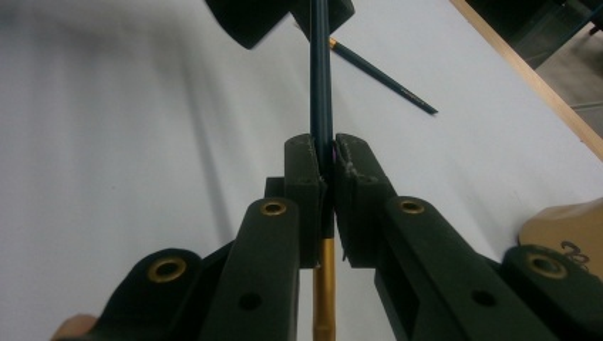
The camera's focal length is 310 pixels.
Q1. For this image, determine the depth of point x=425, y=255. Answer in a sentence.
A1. I'd say 0.058 m.

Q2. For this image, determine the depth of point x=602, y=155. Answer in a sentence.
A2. I'd say 0.362 m.

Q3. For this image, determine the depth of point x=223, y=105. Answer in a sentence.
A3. I'd say 0.208 m.

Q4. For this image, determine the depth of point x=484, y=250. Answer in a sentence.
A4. I'd say 0.207 m.

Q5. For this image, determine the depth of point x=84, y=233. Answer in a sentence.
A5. I'd say 0.143 m.

